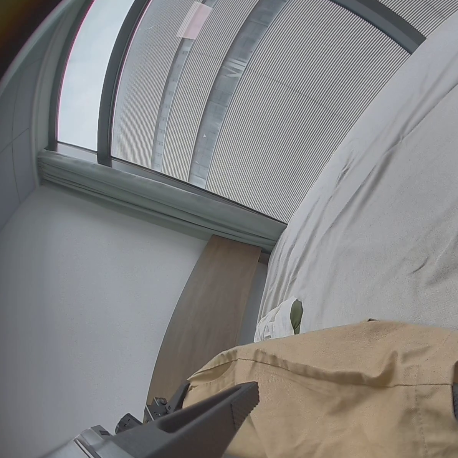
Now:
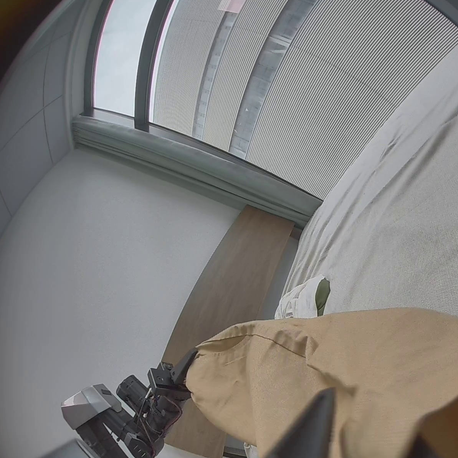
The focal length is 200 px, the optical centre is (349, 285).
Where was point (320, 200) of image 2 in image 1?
[284, 224]
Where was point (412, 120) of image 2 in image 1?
[361, 145]
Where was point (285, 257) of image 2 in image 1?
[256, 283]
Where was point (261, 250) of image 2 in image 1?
[232, 278]
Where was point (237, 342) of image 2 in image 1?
[226, 368]
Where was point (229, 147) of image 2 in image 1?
[189, 176]
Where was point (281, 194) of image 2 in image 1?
[246, 221]
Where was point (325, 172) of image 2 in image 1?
[286, 196]
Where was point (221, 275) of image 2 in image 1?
[195, 307]
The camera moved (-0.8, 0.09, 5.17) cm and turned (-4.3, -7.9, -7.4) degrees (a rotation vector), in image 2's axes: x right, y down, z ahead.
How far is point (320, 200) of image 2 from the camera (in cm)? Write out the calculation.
Same point in image 1: (284, 224)
Lens distortion: small
Corrected for the turn = (284, 224) rotated by (4.3, 7.9, 7.4) degrees = (321, 203)
Disparity in y = 203 − 200 = 3 px, too small to triangulate
Depth by eye ≈ 128.4 cm
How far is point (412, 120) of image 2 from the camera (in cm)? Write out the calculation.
Same point in image 1: (361, 145)
Lens distortion: too large to triangulate
Depth by eye ≈ 47.0 cm
